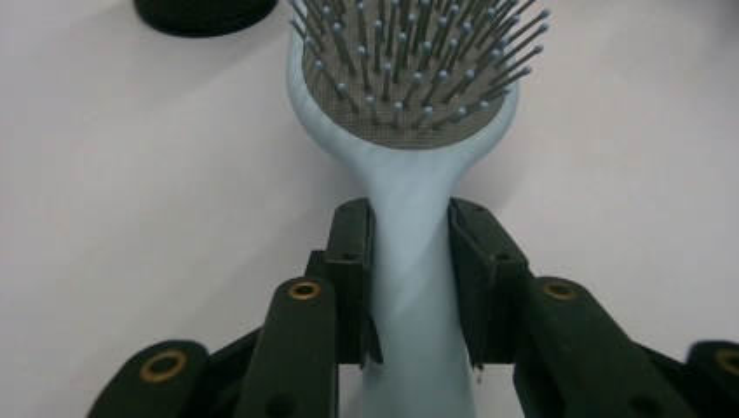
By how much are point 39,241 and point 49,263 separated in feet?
0.038

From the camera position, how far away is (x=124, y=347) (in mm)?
118

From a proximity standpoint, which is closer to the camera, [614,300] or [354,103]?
[354,103]

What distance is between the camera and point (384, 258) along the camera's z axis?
3.26 inches

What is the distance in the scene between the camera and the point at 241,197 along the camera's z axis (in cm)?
15.0

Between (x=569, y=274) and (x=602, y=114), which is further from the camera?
(x=602, y=114)

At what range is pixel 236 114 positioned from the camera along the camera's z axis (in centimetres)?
17.4

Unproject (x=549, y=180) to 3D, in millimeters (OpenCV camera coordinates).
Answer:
(76, -12, 160)

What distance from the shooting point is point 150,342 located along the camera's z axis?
0.392 ft

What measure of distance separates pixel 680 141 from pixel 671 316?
9.1cm

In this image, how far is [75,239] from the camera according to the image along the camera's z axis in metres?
0.137

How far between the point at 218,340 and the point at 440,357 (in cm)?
7.7

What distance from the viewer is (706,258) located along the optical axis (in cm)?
14.3

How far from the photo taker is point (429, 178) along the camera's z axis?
0.090 m

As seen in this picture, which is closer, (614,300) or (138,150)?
(614,300)

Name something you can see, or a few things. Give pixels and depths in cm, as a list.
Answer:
- pale blue smooth plastic hairbrush (410,227): 8.4 cm

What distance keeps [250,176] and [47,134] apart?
0.093 metres

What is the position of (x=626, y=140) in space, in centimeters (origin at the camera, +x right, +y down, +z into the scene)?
(11.9, -3.2, 17.4)
